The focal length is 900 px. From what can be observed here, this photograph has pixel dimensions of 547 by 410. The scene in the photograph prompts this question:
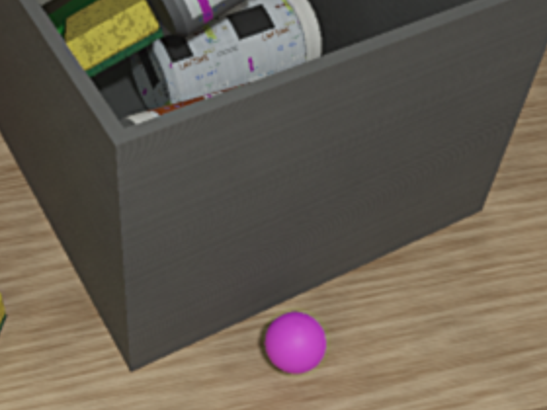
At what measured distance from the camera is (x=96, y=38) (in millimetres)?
623

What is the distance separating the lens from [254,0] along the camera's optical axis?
720mm

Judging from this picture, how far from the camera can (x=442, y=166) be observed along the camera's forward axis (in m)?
0.630

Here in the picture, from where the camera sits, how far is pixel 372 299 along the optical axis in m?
0.654

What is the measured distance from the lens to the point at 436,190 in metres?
0.650

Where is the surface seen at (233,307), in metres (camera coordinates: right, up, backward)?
(-0.027, -0.069, -0.611)

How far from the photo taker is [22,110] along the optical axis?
1.987ft

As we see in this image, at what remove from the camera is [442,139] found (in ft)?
1.977

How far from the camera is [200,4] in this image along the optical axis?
0.612 m

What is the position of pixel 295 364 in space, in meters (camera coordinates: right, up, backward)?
(0.014, -0.101, -0.586)

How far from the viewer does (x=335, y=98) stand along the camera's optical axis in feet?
1.651
